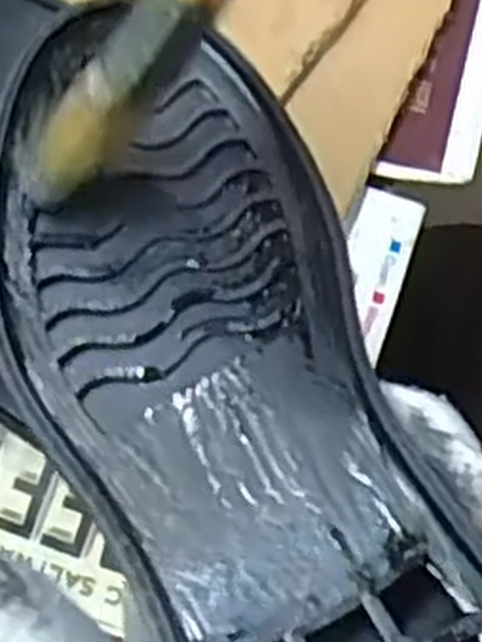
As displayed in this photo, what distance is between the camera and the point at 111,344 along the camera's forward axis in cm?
23.3

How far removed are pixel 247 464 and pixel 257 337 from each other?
32 millimetres

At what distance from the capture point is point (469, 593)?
0.632 feet

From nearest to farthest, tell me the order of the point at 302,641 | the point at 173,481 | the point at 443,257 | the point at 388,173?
the point at 302,641
the point at 173,481
the point at 388,173
the point at 443,257

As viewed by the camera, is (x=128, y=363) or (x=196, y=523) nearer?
(x=196, y=523)

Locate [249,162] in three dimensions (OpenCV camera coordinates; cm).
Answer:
(0.2, -3.7, 25.8)

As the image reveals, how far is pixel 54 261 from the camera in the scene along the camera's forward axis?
24.2 centimetres

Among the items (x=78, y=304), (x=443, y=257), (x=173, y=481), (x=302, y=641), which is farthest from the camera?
(x=443, y=257)

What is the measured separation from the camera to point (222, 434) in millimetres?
218

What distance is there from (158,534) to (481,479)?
0.198 feet

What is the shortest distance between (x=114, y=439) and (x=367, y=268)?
0.186 meters

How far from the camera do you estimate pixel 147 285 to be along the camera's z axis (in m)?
0.241

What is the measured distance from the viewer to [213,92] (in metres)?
0.265

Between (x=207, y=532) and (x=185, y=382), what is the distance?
0.115ft

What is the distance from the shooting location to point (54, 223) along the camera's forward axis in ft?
0.809

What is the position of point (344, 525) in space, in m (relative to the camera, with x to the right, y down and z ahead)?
(0.019, 0.037, 0.201)

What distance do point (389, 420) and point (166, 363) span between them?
48 millimetres

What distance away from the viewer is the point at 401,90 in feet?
1.274

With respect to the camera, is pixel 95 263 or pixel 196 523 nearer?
pixel 196 523

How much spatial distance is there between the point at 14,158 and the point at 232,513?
98 mm

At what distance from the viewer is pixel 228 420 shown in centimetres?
22.0

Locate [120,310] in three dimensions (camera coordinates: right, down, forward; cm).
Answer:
(-2.6, -0.2, 23.8)
